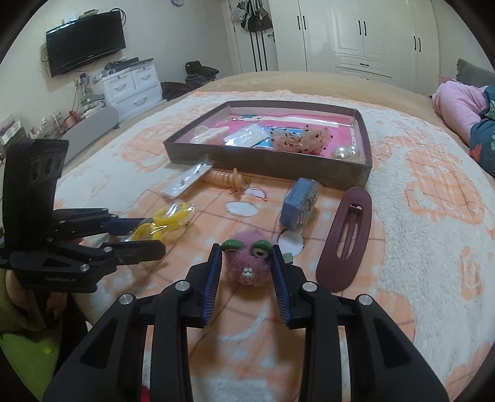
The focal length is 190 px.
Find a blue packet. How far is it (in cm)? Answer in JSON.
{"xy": [299, 201], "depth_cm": 15.3}
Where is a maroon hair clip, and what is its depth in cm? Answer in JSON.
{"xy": [343, 244], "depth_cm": 13.4}
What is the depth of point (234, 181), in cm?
21.8
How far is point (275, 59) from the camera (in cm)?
240.1
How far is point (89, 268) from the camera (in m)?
0.09
